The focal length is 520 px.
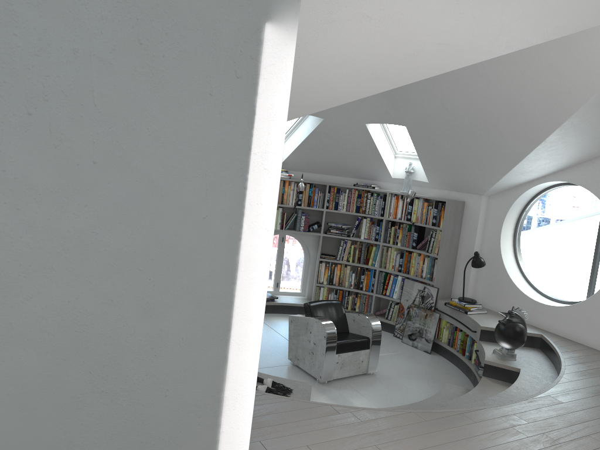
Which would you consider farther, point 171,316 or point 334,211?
point 334,211

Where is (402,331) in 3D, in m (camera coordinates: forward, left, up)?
(7.35, -1.46, -1.73)

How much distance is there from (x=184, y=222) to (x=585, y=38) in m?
3.25

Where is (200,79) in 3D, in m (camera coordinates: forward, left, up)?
(2.12, 0.41, 0.53)

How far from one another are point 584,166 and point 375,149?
2.59 m

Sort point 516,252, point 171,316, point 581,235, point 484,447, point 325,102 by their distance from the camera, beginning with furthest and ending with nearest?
point 581,235 > point 516,252 > point 325,102 > point 484,447 > point 171,316

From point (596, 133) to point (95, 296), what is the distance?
15.8 feet

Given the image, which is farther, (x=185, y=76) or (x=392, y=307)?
(x=392, y=307)

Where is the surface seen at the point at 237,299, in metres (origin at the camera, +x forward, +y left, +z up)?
(2.35, 0.28, -0.41)

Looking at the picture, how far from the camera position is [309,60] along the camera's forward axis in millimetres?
3256

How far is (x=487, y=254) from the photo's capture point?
6928 millimetres

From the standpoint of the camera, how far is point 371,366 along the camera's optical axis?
5931mm

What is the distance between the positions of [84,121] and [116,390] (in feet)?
3.57

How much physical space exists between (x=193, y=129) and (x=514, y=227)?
5.79 m

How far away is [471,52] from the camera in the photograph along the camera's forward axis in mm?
3345

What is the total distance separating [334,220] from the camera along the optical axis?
814 centimetres

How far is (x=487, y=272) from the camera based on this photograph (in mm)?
6912

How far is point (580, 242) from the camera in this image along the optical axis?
23.6 meters

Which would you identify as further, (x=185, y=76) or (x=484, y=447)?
(x=484, y=447)

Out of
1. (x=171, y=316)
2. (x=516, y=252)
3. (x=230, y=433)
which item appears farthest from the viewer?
(x=516, y=252)

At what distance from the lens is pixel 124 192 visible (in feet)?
6.67

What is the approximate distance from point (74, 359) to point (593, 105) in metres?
4.32

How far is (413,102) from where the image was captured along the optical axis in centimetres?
593
